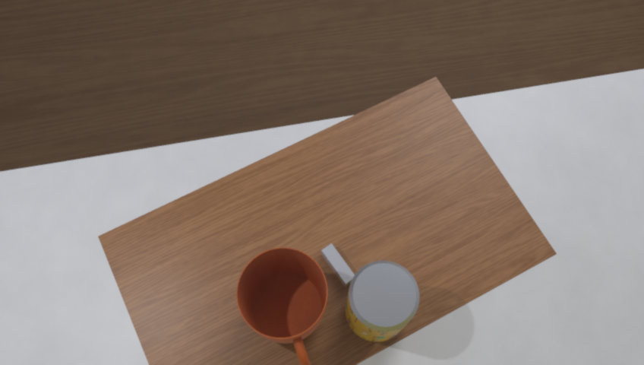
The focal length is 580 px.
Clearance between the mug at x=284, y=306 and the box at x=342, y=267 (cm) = 2.8
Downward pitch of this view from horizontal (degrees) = 69
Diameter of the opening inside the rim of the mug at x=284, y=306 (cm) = 9.4
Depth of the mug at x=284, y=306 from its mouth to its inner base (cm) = 9.6
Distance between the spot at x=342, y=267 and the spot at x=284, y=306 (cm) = 8.4
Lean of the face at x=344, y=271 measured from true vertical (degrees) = 90
